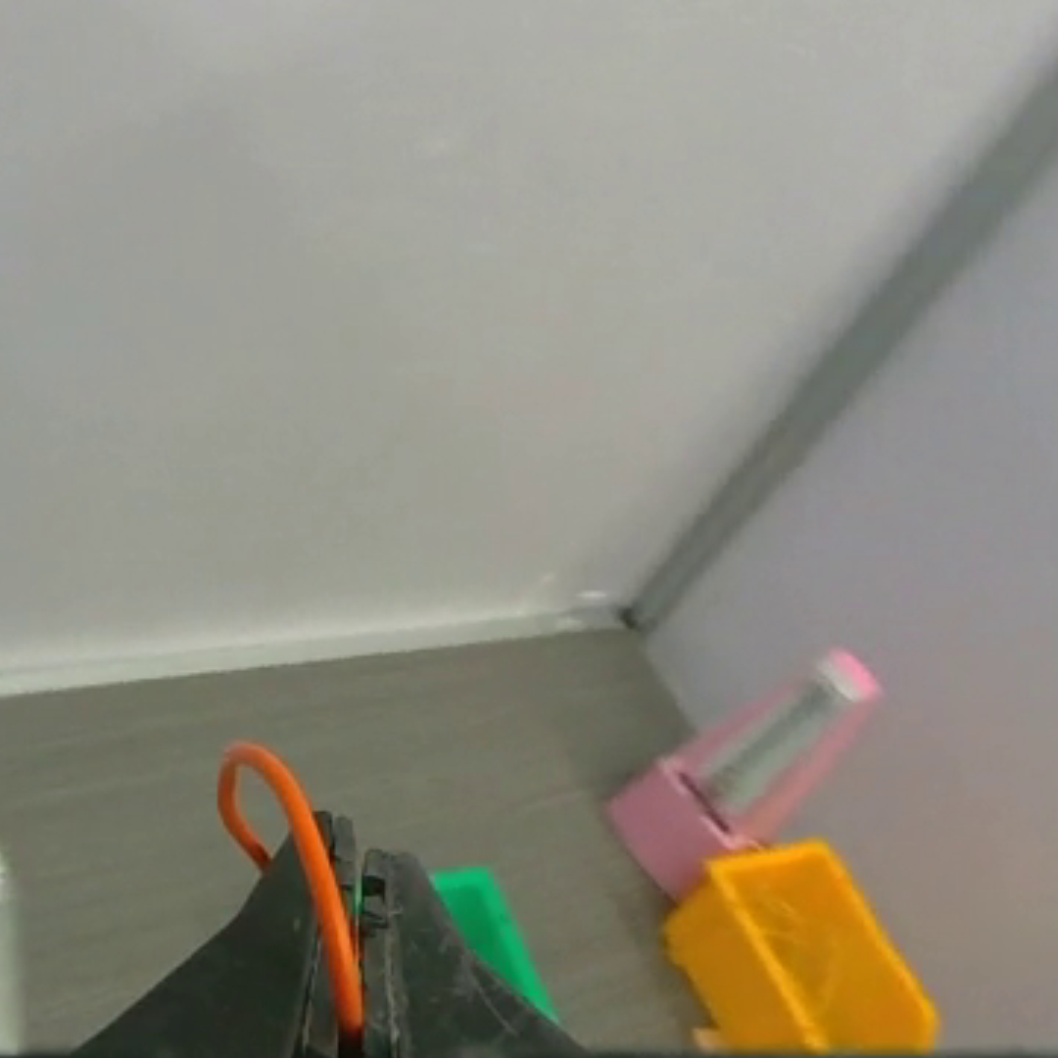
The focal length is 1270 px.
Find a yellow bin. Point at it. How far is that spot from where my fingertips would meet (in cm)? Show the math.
Where the fingertips would meet: pixel (355, 862), depth ~ 14.9 cm
Yellow bin: pixel (844, 974), depth ~ 87.9 cm
Forward = object depth - fingertip depth = 87.9 - 14.9 = 73.0 cm
Right of the fingertips ~ 32.4 cm
Down from the fingertips ~ 16.8 cm
Straight-line distance = sqrt(forward**2 + right**2 + down**2) = sqrt(73.0**2 + 32.4**2 + 16.8**2) = 81.6 cm
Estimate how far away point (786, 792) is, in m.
0.870
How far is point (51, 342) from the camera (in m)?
0.627
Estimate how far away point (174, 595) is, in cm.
82.9
